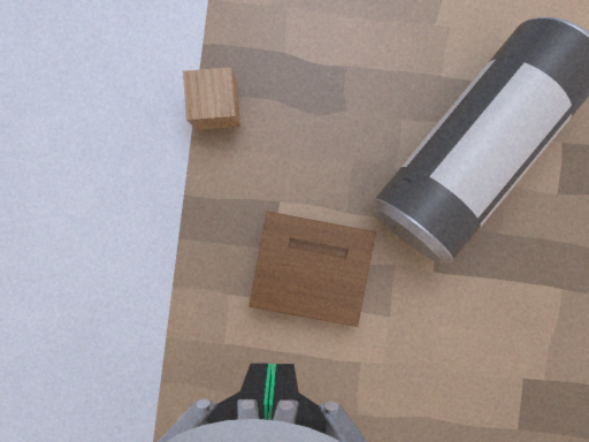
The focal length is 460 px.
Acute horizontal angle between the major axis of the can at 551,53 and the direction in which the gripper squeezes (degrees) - 51 degrees
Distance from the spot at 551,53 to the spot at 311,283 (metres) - 0.170 meters
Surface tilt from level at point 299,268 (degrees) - 0 degrees
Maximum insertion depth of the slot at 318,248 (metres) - 0.003 meters
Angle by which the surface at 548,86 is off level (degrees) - 2 degrees
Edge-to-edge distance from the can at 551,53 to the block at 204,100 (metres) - 0.088 meters
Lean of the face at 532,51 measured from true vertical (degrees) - 53 degrees
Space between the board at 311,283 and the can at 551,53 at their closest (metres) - 0.008 meters
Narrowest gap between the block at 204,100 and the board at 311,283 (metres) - 0.054 meters
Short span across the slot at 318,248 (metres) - 0.006 meters
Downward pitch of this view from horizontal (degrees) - 89 degrees
